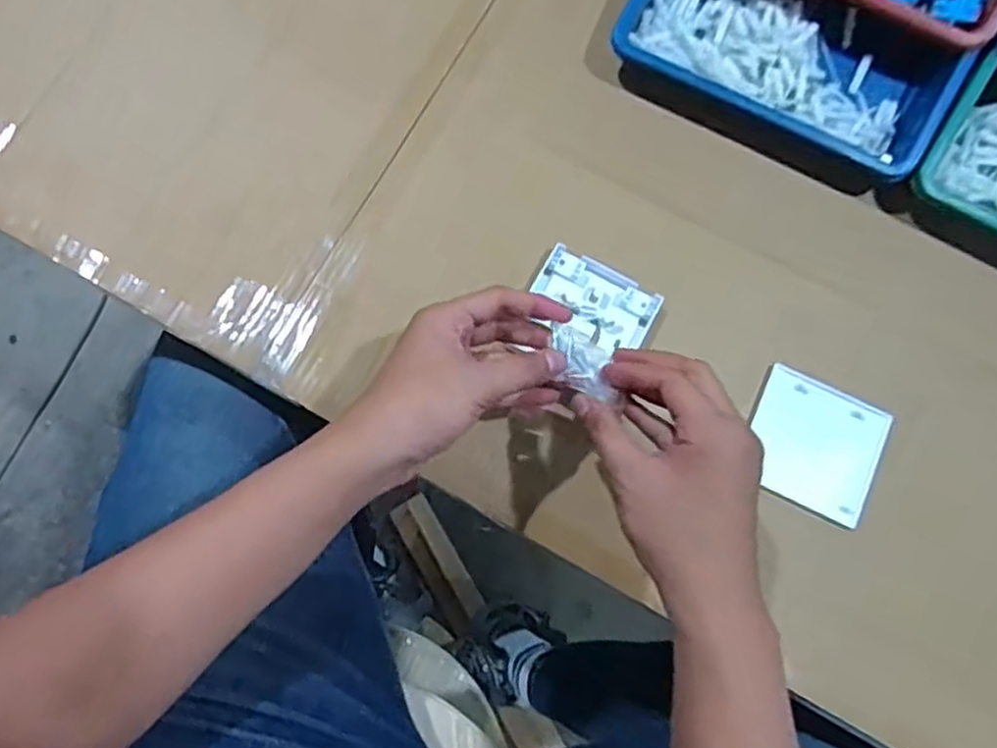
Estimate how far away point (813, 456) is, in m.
0.51
